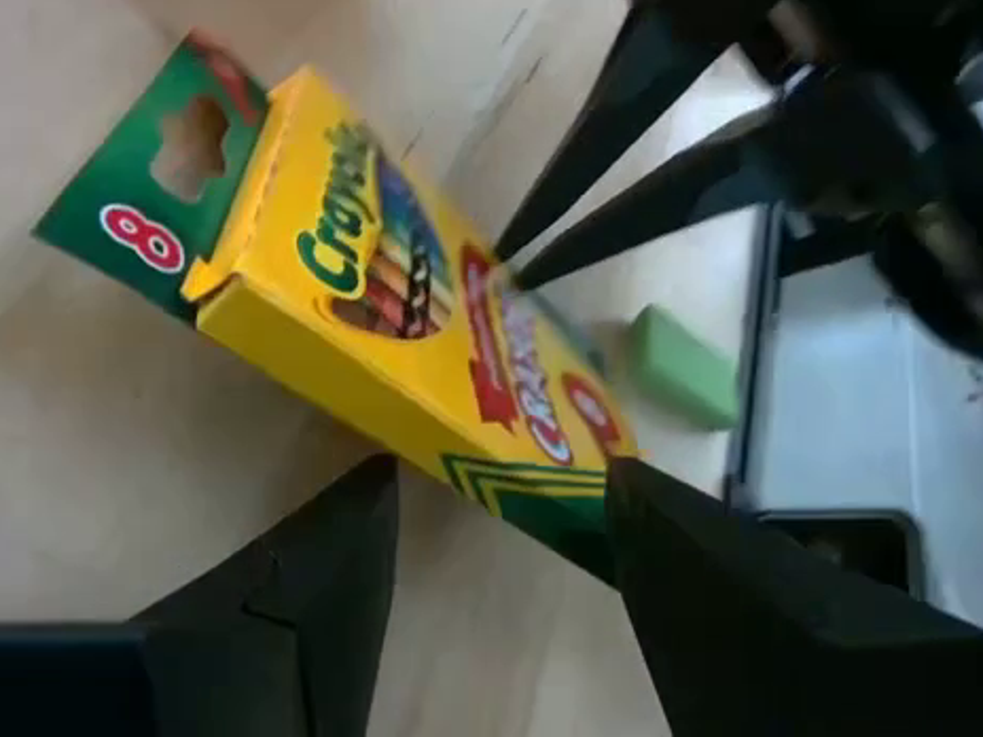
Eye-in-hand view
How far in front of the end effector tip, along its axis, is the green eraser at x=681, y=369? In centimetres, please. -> 9.0 centimetres
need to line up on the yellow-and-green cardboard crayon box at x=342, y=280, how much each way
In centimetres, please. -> 2.4 centimetres left; 3.3 centimetres up
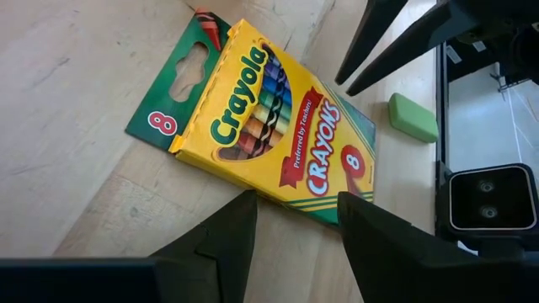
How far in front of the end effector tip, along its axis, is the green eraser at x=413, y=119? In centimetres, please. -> 8.9 centimetres
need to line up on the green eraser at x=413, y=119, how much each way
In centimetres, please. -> 8.7 centimetres right; 1.4 centimetres up
